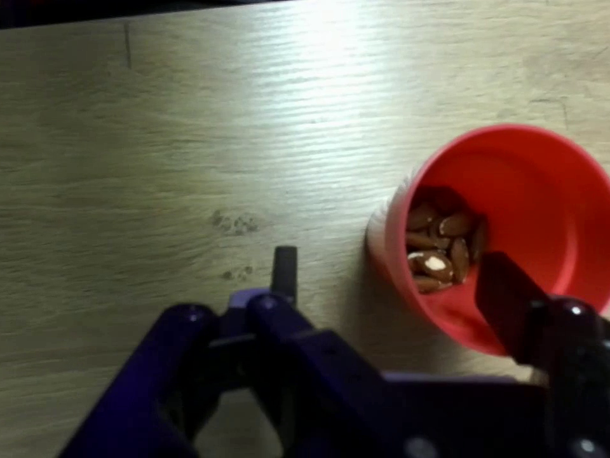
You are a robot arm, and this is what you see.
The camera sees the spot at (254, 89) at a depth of 25.9 centimetres.
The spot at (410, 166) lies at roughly 26.3 centimetres from the camera.
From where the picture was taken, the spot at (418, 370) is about 25.9 centimetres away.
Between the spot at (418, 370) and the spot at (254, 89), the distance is 18.0 centimetres.
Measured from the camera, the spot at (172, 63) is 25.7 centimetres away.
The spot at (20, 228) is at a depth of 24.8 centimetres.
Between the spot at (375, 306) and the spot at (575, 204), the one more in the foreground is the spot at (575, 204).
